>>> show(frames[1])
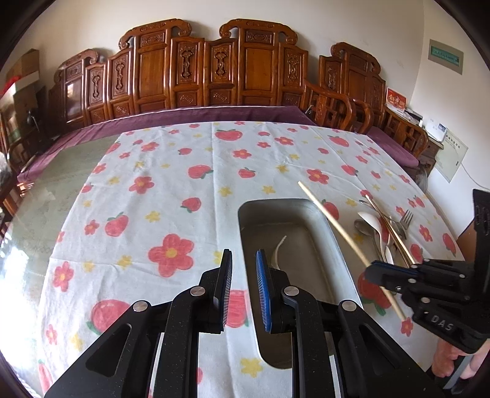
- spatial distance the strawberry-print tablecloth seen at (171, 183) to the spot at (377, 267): 36.0 cm
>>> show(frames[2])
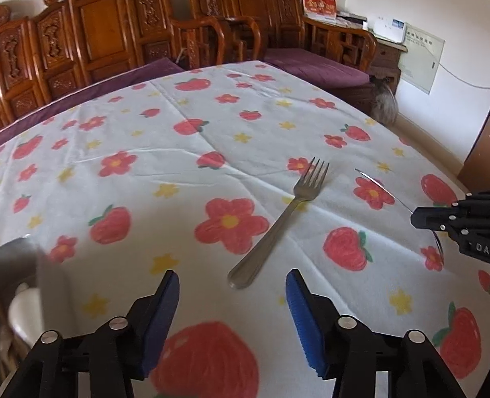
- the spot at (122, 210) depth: 24.5 cm
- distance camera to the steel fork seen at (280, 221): 23.8 cm
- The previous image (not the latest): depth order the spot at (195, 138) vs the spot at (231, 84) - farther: The spot at (231, 84)
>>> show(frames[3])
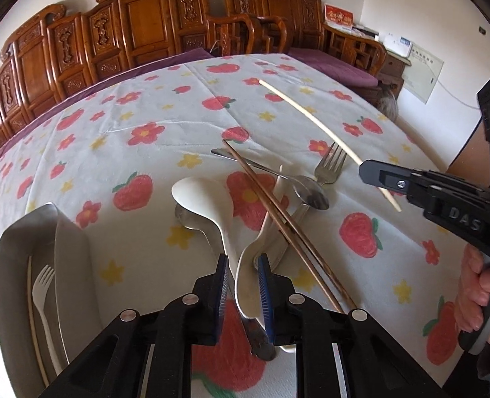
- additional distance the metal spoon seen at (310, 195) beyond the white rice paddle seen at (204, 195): 3.4 cm
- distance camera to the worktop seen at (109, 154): 23.4 cm
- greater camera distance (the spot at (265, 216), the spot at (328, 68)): The spot at (328, 68)
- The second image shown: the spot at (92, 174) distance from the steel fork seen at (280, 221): 25.0 cm
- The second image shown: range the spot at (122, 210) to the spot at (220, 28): 64.0 cm
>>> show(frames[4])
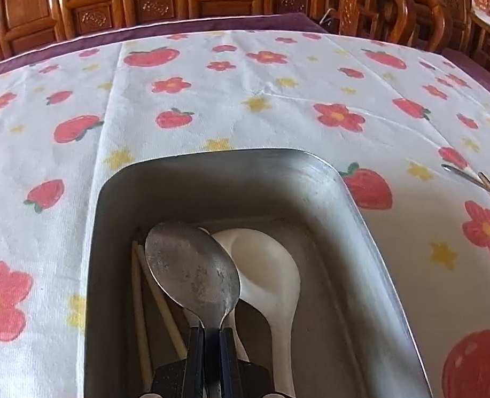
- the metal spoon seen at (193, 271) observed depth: 13.3 cm
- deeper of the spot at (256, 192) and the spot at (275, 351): The spot at (256, 192)
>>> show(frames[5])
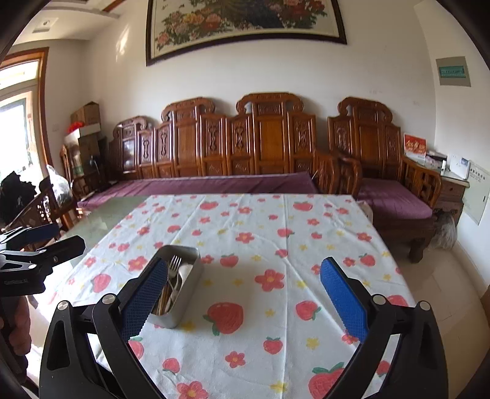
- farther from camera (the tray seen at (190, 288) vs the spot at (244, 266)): The spot at (244, 266)
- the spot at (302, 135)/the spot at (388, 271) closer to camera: The spot at (388, 271)
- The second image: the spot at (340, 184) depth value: 28.6 cm
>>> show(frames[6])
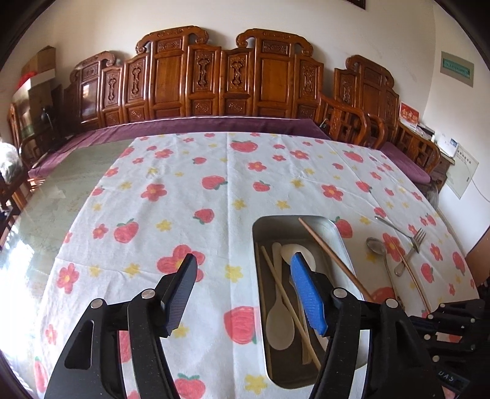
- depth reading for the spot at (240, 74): 99.4 cm
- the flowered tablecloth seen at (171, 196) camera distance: 34.8 cm
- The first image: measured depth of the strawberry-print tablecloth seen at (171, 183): 35.4 cm
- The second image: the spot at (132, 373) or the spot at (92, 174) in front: The spot at (132, 373)
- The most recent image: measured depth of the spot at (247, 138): 56.8 cm
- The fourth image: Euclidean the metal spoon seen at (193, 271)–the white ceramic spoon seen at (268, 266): 4.1 cm
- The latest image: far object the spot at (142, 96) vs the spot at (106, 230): The spot at (142, 96)
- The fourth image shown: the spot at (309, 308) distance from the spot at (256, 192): 7.3 cm
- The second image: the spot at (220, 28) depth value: 60.9 cm
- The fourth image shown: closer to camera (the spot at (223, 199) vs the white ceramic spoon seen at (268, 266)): The white ceramic spoon seen at (268, 266)
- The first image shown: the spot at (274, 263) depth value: 25.2 cm
